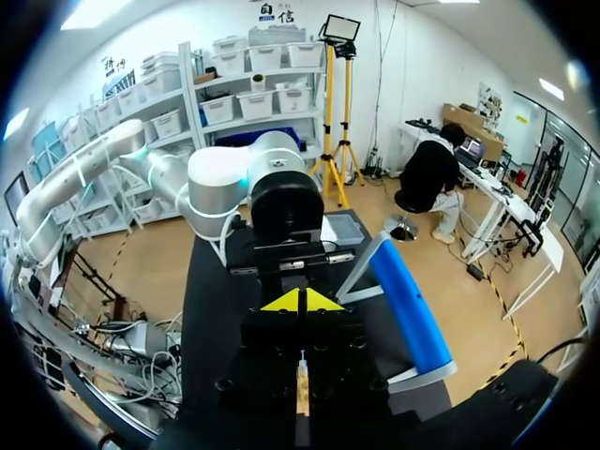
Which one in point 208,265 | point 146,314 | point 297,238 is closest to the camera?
point 297,238

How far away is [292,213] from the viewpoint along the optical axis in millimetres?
170

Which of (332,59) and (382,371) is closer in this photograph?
(382,371)

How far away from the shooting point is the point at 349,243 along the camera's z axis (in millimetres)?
676

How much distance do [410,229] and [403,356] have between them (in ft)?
5.267

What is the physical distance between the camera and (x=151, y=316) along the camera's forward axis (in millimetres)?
1126

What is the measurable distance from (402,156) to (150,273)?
3568 mm

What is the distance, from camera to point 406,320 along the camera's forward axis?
0.881 ft

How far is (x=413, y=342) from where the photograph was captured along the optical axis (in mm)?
239

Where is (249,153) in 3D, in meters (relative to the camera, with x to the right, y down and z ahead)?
(-0.094, -0.113, 0.320)

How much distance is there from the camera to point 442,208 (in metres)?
1.400

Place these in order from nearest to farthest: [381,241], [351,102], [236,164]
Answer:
[236,164], [381,241], [351,102]

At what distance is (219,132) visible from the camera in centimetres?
197.6

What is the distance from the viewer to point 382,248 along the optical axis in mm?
359

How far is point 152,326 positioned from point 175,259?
2.827 ft

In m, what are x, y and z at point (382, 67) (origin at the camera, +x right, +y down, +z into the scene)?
(0.955, -1.849, 1.759)

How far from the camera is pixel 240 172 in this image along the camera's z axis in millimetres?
299

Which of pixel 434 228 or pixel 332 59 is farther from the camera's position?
pixel 434 228

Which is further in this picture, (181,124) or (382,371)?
(181,124)

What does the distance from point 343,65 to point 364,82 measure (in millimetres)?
356

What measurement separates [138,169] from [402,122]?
9.559ft

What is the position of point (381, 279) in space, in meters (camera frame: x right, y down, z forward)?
(0.150, 0.118, 0.351)

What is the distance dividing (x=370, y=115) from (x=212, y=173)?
8.143 ft
